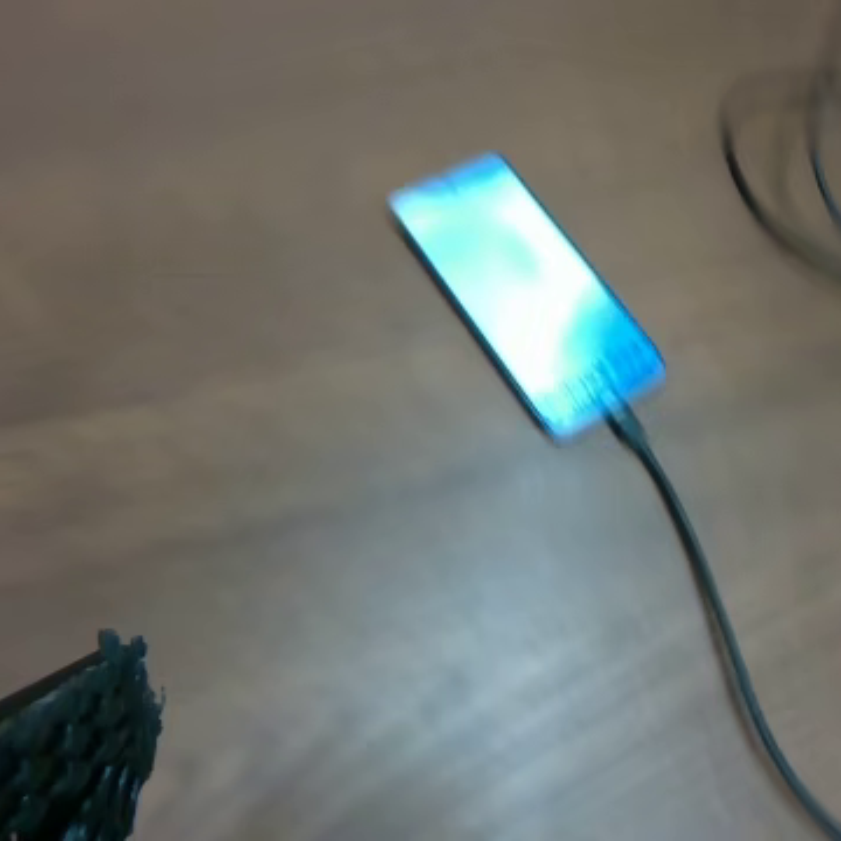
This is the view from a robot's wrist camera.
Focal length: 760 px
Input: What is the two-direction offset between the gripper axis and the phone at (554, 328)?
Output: 1.9 centimetres to the right; 5.7 centimetres down
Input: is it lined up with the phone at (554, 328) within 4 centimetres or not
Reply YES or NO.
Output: NO
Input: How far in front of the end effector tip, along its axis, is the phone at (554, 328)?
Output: about 30.4 centimetres
